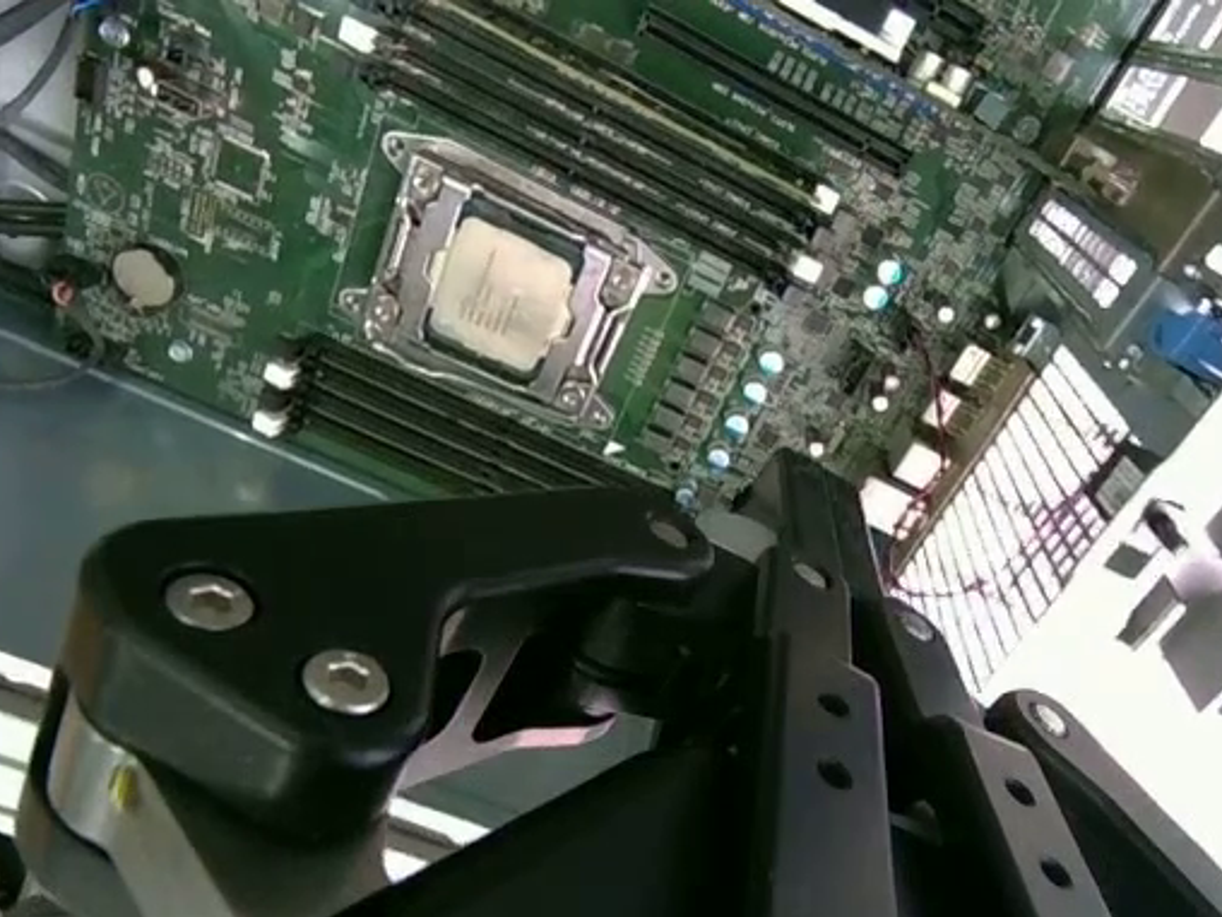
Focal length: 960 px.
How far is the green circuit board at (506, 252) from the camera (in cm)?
32.8
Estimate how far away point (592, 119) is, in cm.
29.5
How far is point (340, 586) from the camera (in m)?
0.084
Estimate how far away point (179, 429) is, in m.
0.338
